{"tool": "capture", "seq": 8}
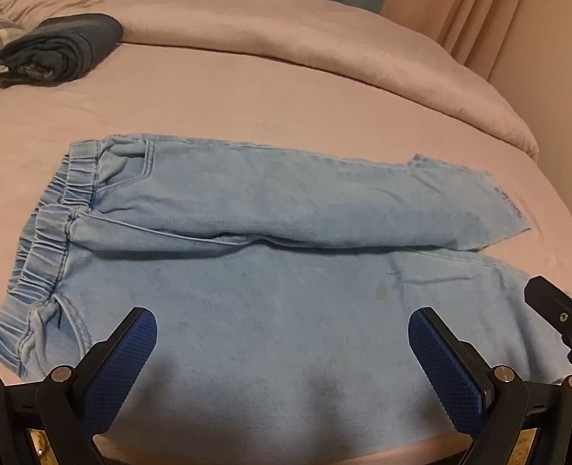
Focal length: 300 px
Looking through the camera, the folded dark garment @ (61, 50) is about 13.1 in away.
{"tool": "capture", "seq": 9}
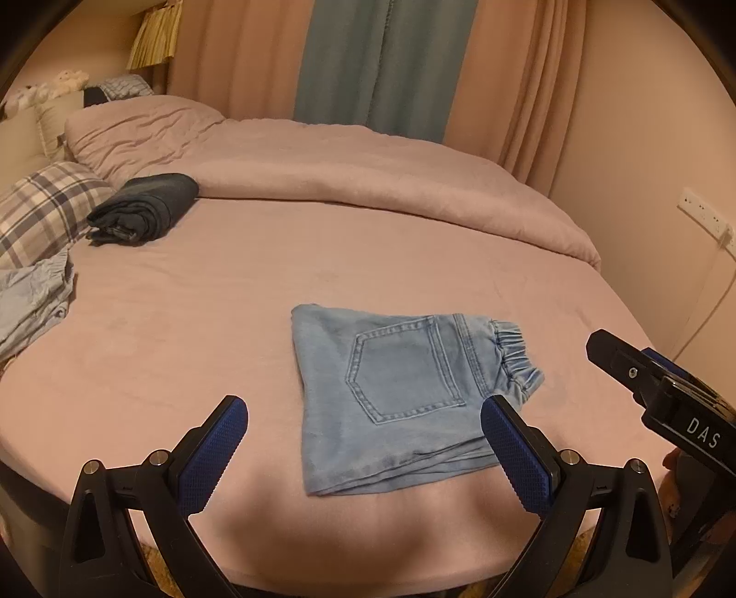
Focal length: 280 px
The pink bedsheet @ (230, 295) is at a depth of 14.1 in.
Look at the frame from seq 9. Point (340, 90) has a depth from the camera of 41.3 in.
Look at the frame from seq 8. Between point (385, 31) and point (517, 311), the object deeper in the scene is point (385, 31).
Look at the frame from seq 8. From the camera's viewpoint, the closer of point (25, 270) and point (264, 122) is point (25, 270).
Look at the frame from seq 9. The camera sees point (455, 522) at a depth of 7.4 in.
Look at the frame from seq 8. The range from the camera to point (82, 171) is 9.2 in.
